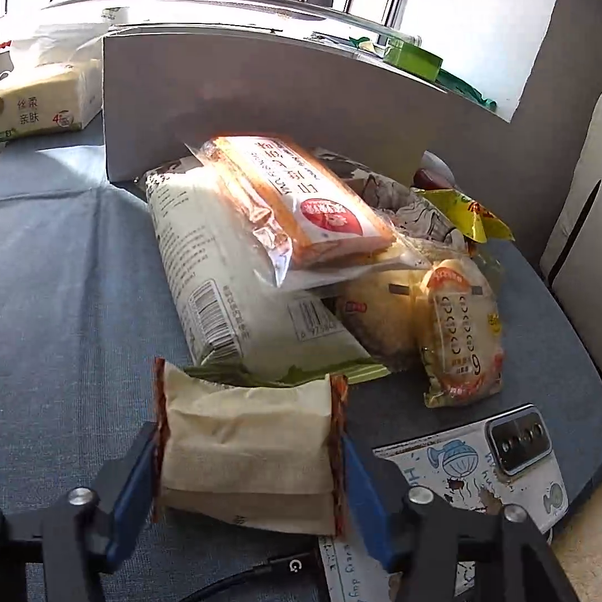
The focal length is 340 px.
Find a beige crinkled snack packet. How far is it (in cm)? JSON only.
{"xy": [247, 455], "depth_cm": 10.3}
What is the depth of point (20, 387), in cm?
12.7
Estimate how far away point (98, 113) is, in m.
0.33
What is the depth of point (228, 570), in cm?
10.1
